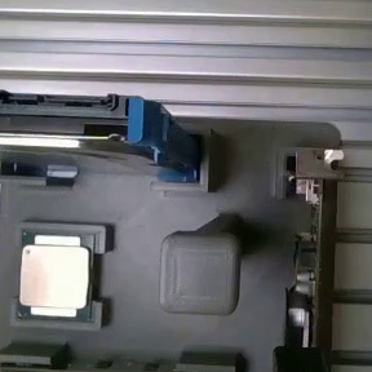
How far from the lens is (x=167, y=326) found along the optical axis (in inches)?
13.08

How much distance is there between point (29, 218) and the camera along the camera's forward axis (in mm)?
347

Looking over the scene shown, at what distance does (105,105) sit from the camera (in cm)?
18.4

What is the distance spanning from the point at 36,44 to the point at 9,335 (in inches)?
7.56

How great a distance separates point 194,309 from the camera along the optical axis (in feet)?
0.621

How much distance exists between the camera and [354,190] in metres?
0.322

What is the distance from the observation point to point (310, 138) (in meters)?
0.322

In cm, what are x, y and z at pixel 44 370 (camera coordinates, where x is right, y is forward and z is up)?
(-8.1, 31.5, -10.8)

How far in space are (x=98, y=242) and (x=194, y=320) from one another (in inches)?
3.08

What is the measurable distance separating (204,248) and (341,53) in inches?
7.85

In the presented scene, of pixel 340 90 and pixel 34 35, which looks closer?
pixel 340 90

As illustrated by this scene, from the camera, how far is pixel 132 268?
336 millimetres

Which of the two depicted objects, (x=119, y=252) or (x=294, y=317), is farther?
(x=119, y=252)

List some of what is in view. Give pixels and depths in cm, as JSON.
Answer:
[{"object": "gpu", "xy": [311, 265], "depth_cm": 25.0}]

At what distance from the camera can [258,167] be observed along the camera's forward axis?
0.326m

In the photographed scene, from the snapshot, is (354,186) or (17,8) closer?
(354,186)

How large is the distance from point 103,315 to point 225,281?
0.171 metres

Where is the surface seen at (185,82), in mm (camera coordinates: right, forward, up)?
(0, 340, 69)
